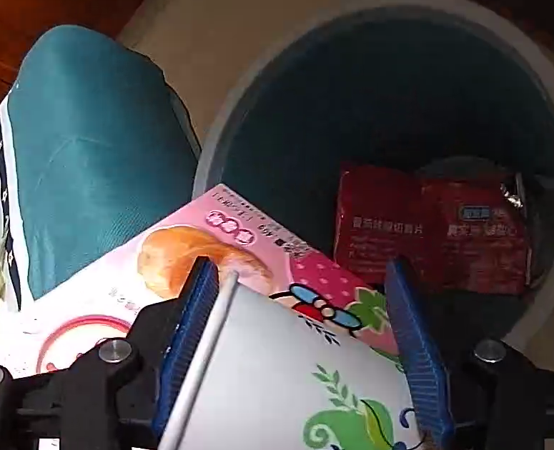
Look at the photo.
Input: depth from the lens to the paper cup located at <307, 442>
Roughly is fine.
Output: About 9 centimetres.
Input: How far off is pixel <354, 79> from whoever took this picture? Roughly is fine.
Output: 30 centimetres.
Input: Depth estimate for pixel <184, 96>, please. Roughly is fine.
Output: I'd estimate 101 centimetres.
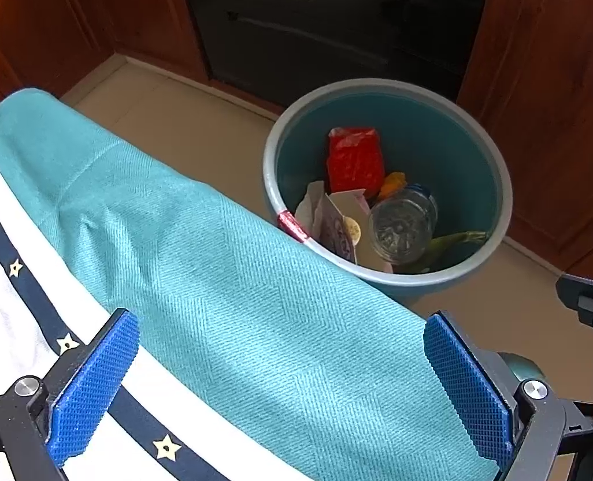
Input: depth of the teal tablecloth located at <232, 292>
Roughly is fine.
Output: About 20 centimetres.
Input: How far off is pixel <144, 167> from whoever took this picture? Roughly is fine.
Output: 25 centimetres.
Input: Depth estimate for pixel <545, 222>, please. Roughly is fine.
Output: I'd estimate 54 centimetres.
